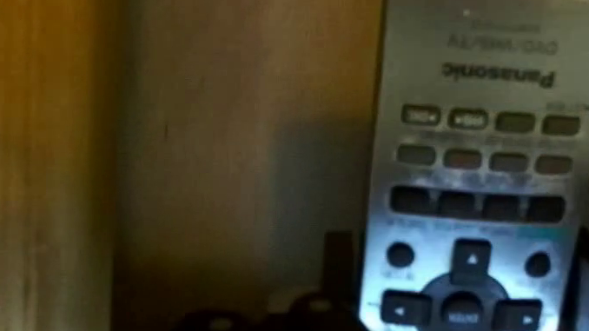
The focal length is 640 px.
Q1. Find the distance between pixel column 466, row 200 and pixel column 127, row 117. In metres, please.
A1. 0.187

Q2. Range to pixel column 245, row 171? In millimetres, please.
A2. 271

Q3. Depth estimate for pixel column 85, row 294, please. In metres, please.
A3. 0.127

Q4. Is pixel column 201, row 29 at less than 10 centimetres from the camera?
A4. no

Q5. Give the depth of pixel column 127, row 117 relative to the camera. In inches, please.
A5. 11.1

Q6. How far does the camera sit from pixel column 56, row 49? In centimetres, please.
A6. 11.6

